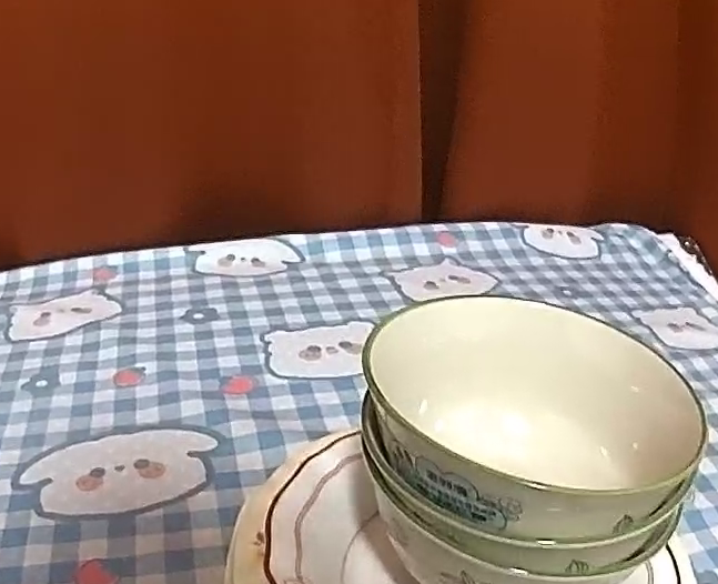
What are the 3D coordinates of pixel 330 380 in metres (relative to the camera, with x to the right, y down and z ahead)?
(-0.020, 0.060, 0.467)

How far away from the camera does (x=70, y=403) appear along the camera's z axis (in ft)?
1.389

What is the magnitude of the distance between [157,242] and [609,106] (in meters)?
0.516

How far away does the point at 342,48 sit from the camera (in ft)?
2.019

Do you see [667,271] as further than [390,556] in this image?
Yes

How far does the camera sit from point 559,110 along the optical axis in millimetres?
710

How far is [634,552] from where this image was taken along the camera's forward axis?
0.642ft

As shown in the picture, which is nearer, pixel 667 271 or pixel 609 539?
pixel 609 539

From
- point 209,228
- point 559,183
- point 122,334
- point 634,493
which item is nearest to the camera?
point 634,493

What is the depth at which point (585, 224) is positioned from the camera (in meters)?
0.787

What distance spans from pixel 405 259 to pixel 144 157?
0.266 m

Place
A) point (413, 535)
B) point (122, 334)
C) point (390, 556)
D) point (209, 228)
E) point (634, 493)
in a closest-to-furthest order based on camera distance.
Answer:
point (634, 493) < point (413, 535) < point (390, 556) < point (122, 334) < point (209, 228)

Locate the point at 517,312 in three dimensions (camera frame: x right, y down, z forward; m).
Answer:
(0.067, 0.006, 0.282)

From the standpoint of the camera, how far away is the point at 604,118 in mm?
727

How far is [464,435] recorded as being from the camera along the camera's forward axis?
0.876 ft

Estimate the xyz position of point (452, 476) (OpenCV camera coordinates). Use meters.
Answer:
(0.028, 0.051, 0.190)

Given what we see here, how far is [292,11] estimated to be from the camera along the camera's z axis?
0.588m

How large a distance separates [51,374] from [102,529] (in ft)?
0.571

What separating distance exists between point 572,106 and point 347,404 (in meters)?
0.463

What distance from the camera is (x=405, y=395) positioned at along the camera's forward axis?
0.830ft

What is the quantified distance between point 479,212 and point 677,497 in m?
0.565

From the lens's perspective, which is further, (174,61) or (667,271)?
(667,271)

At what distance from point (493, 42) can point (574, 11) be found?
0.101 m
